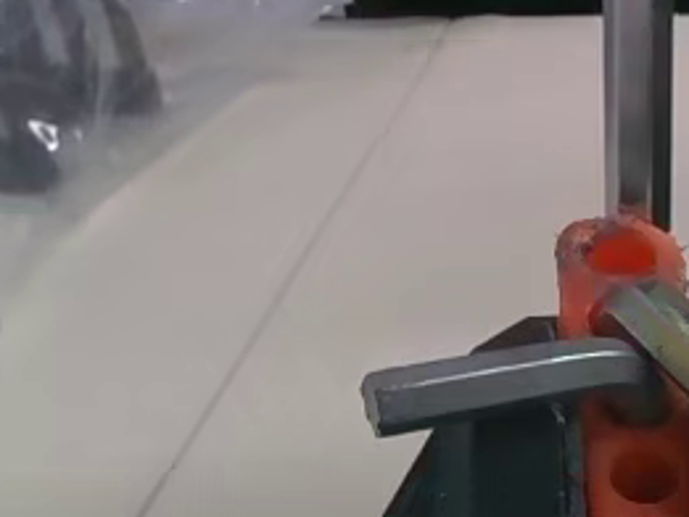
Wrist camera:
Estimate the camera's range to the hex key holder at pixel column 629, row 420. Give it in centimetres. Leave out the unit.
7.4
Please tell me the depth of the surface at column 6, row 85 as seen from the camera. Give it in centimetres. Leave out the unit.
51.2
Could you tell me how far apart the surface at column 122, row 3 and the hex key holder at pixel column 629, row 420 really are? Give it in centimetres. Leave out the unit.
55.6
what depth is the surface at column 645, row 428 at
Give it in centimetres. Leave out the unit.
7.4
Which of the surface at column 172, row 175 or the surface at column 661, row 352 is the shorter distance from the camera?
surface at column 661, row 352
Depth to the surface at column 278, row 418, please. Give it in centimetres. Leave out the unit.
37.0
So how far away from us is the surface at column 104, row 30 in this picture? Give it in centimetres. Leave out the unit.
57.6
